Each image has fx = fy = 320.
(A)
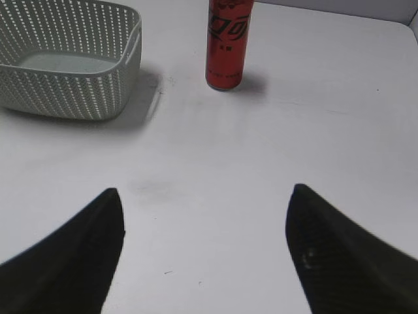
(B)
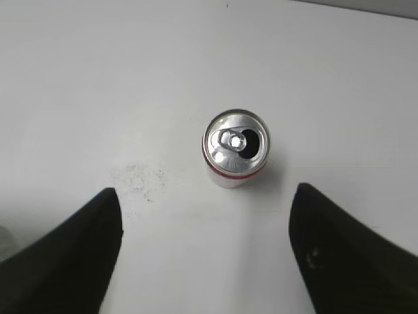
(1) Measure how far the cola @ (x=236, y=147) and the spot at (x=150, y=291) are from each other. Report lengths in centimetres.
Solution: 21.5 centimeters.
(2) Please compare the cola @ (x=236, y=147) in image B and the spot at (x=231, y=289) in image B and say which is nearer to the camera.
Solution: The cola @ (x=236, y=147) in image B.
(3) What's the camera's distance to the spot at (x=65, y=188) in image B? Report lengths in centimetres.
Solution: 38.4 centimeters.
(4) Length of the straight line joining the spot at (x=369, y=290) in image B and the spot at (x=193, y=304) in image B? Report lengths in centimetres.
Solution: 32.5 centimeters.
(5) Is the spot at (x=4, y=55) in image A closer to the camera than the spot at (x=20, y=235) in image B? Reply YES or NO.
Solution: NO.
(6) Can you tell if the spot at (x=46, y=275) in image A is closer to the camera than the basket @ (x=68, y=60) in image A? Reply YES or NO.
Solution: YES.
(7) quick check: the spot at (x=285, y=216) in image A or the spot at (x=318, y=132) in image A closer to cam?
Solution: The spot at (x=285, y=216) in image A.
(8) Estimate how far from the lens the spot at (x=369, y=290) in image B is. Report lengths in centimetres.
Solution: 7.0 centimeters.
